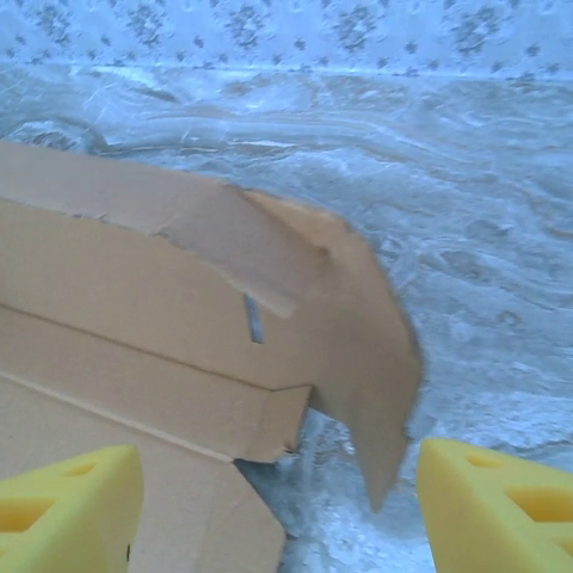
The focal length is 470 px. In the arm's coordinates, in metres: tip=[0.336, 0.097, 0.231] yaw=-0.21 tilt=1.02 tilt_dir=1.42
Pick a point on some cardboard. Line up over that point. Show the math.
Cardboard: pixel (79, 293)
Going straight down, the gripper lands at: (318, 544)
Error right in the picture ≈ -0.140 m
Error up in the picture ≈ 0.140 m
Picture right, in the arm's axes = (cos(yaw), sin(yaw)) = (cos(-0.21), sin(-0.21)) = (0.978, -0.208)
Picture up, in the arm's axes = (-sin(yaw), cos(yaw)) = (0.208, 0.978)
Move = error right * picture right + error up * picture up = -0.140 * (0.978, -0.208) + 0.140 * (0.208, 0.978) = (-0.108, 0.166) m
Target = tip + move = (0.336, 0.097) + (-0.108, 0.166) = (0.228, 0.263) m
Distance to move = sqrt((-0.108)^2 + 0.166^2) = 0.198 m
Lined up before the move (within 0.02 m)? 0.198 >= 0.02, so no
